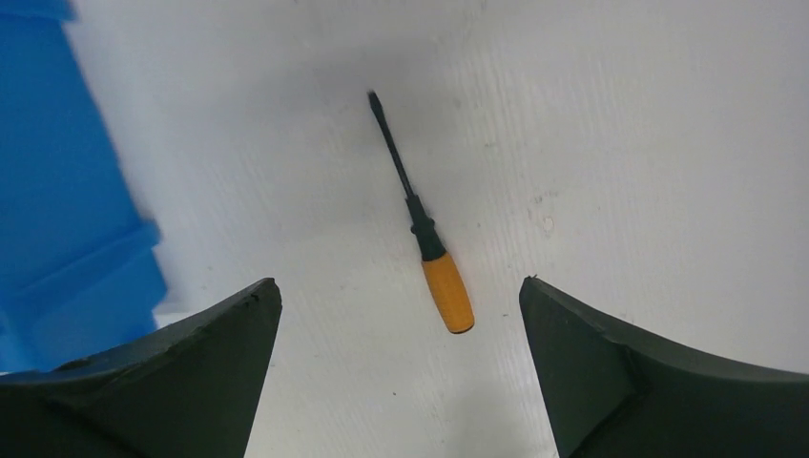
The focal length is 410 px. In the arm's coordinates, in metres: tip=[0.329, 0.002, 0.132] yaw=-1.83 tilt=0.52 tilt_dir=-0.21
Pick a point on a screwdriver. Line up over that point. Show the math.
Screwdriver: at (425, 239)
Going straight down, the gripper lands at: (409, 196)
Gap right in the image ≈ 0.009 m
Gap up in the image ≈ -0.027 m
Image right, in the arm's axes = (cos(yaw), sin(yaw)) = (cos(-1.83), sin(-1.83)) = (-0.256, -0.967)
Image up, in the arm's axes = (-sin(yaw), cos(yaw)) = (0.967, -0.256)
Move = gap right × image right + gap up × image up = 0.009 × (-0.256, -0.967) + (-0.027) × (0.967, -0.256) = (-0.028, -0.002) m
Target = tip + move = (0.329, 0.002) + (-0.028, -0.002) = (0.301, 0.000) m
Distance to move = √((-0.028)² + (-0.002)²) = 0.028 m
Already lined up (within 0.02 m)? 0.028 ≥ 0.02, so no
